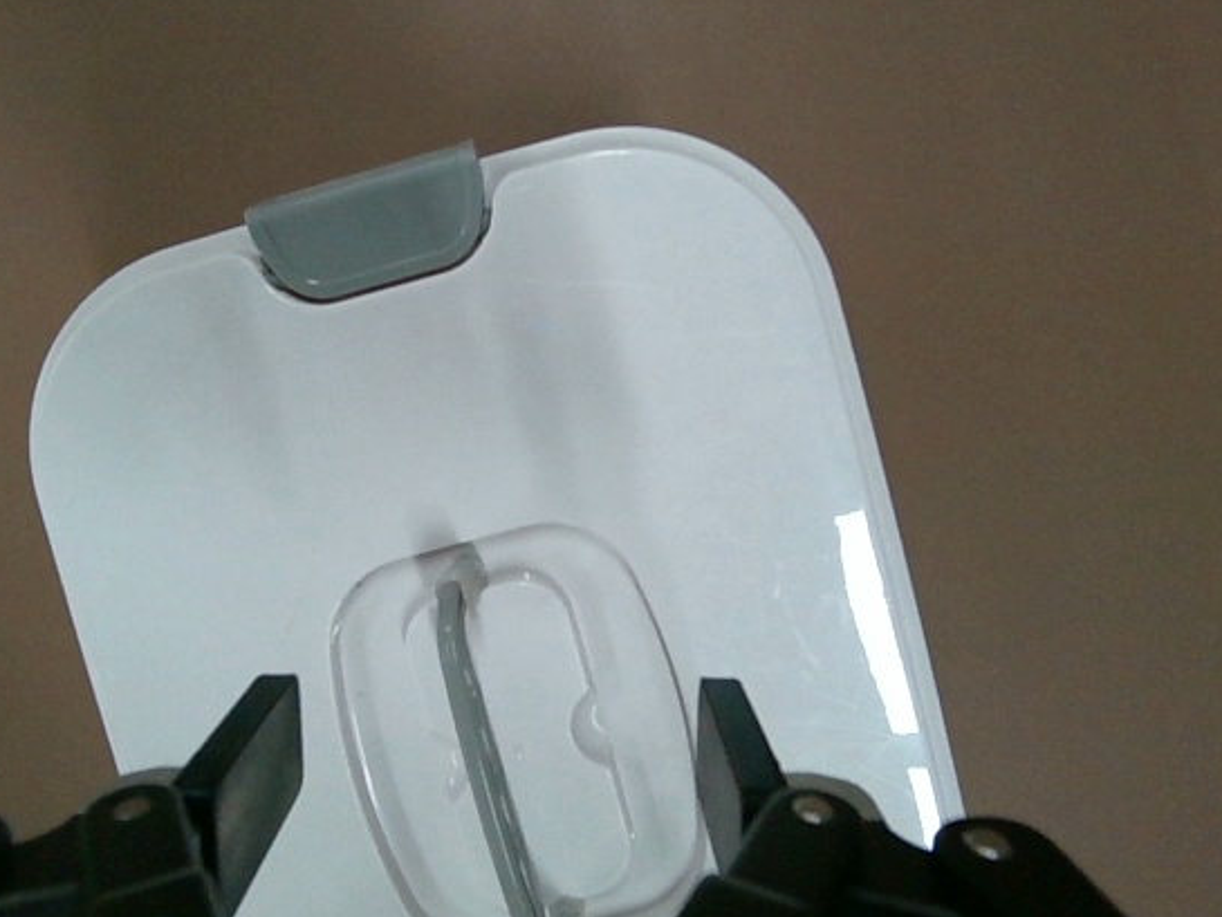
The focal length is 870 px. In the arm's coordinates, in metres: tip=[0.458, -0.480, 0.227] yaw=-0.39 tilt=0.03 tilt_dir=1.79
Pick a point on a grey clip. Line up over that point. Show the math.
Grey clip: pixel (373, 216)
Spot straight below the gripper: (519, 617)
Gap right in the image ≈ -0.035 m
Gap up in the image ≈ 0.110 m
Image right, in the arm's axes = (cos(yaw), sin(yaw)) = (cos(-0.39), sin(-0.39)) = (0.925, -0.380)
Image up, in the arm's axes = (-sin(yaw), cos(yaw)) = (0.380, 0.925)
Move = gap right * image right + gap up * image up = -0.035 * (0.925, -0.380) + 0.110 * (0.380, 0.925) = (0.009, 0.115) m
Goal = tip + move = (0.458, -0.480) + (0.009, 0.115) = (0.467, -0.365) m
Distance to move = sqrt(0.009^2 + 0.115^2) = 0.115 m
Lined up before the move (within 0.02 m)? 0.115 >= 0.02, so no
